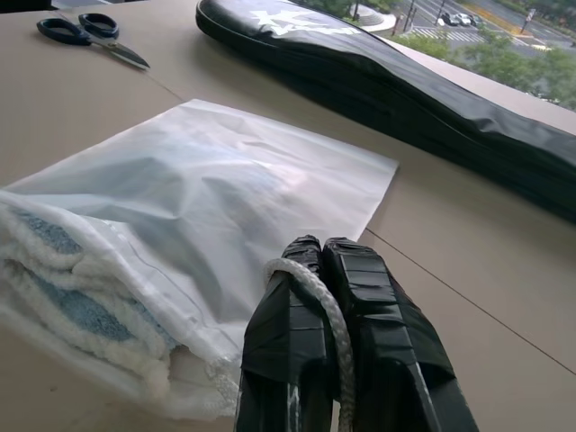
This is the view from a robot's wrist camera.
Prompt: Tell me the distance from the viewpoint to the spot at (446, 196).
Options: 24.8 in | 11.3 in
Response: 11.3 in

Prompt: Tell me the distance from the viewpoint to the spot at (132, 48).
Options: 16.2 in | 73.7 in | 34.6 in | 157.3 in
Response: 16.2 in

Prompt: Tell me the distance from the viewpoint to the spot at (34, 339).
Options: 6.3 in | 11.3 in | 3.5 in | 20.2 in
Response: 6.3 in

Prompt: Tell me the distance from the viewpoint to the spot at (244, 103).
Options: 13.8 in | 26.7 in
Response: 13.8 in

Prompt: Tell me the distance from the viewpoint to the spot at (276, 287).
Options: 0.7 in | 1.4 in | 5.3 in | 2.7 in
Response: 2.7 in

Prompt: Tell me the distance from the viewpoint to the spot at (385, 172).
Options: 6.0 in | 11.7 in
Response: 11.7 in

